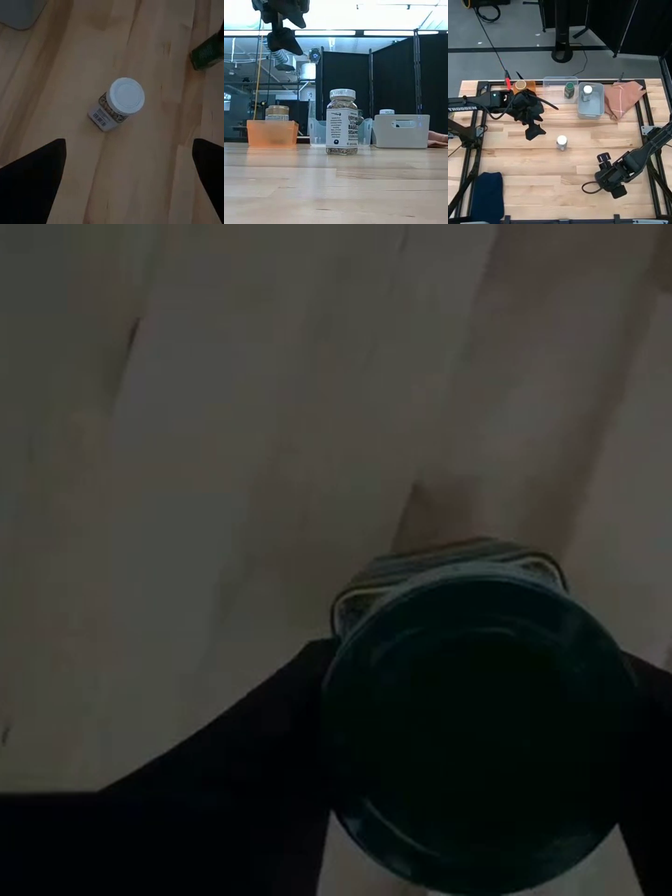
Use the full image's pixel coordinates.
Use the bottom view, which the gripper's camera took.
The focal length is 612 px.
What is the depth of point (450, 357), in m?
0.181
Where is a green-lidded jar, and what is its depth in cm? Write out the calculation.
Location: (478, 714)
Opposite edges: (321, 716), (633, 716)
Apparent span = 633 - 321 = 312 px
Real span: about 4.2 cm
Depth = focal length * real span / apparent span = 612 * 4.2 / 312 = 8.2 cm
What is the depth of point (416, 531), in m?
0.185
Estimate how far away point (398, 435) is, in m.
0.182
